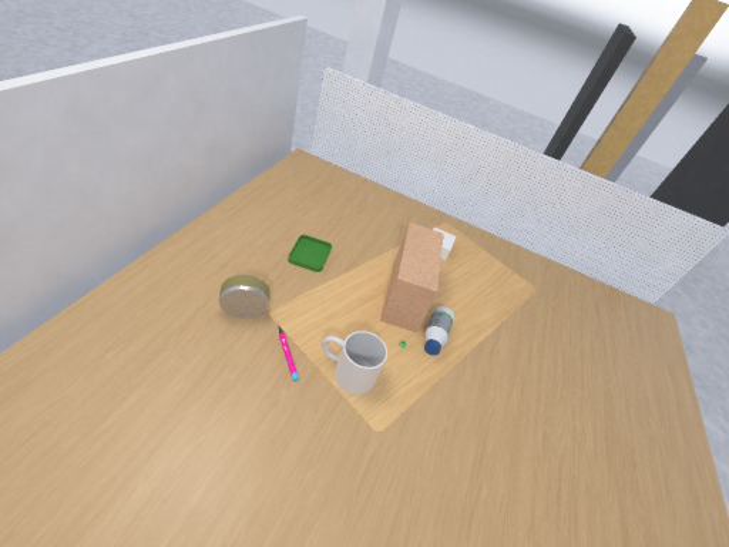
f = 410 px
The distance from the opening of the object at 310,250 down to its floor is 9 millimetres.
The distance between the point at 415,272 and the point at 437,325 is 115 millimetres.
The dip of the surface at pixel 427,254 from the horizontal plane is 0 deg.
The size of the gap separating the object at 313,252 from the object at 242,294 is 133 millimetres.
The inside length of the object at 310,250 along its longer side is 87 millimetres.
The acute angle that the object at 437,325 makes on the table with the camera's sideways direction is 69 deg.
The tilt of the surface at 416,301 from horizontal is 90 deg.
